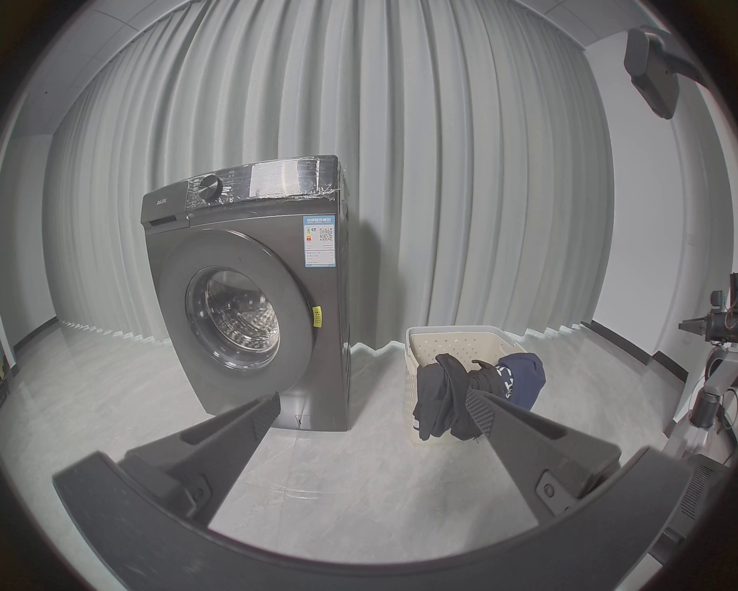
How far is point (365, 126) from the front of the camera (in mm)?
778

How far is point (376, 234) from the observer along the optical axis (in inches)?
36.00

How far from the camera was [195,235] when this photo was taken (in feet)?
1.15

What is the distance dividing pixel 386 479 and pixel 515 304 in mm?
1267

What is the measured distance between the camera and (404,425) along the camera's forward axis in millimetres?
659

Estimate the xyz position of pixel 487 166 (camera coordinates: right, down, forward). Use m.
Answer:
(0.630, -0.678, 0.846)

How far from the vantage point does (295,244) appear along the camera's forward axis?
0.40 m

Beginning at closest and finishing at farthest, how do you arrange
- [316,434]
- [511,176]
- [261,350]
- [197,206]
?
[197,206], [261,350], [316,434], [511,176]

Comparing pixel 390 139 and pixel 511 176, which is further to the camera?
pixel 511 176

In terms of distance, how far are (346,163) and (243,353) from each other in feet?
2.82

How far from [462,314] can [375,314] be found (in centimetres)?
54.5

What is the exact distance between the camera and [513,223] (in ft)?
3.11

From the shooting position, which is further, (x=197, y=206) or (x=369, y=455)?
(x=369, y=455)

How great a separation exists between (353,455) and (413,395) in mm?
290

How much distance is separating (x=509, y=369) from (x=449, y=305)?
620 mm

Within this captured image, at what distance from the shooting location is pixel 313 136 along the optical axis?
2.491ft

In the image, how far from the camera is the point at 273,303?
0.42 metres

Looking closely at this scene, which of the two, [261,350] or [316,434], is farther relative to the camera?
[316,434]

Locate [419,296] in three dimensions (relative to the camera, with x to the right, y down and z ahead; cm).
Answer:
(27.1, 0.9, 103.0)

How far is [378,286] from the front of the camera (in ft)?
3.22

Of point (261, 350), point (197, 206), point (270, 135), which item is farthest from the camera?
point (270, 135)

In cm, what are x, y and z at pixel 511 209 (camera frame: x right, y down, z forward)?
(81.3, -48.7, 93.3)

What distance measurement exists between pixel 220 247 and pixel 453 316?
3.610 feet
